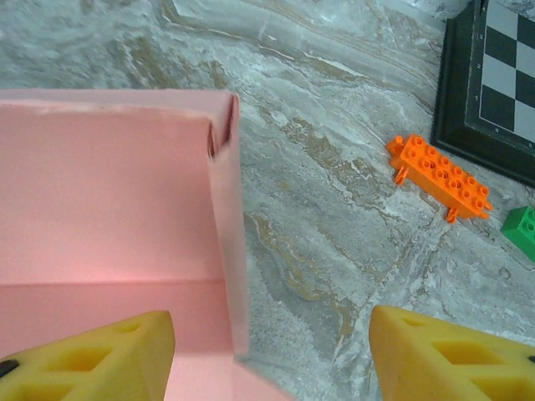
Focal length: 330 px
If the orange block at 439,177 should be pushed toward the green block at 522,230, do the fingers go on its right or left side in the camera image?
left
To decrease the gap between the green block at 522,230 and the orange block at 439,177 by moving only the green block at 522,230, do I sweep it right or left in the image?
left
